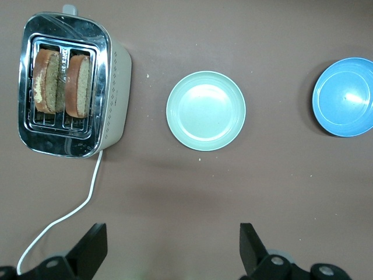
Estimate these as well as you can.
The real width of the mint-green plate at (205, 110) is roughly 0.201 metres.
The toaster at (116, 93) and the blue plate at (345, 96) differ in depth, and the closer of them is the toaster.
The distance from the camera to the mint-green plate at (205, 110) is 0.582 metres.
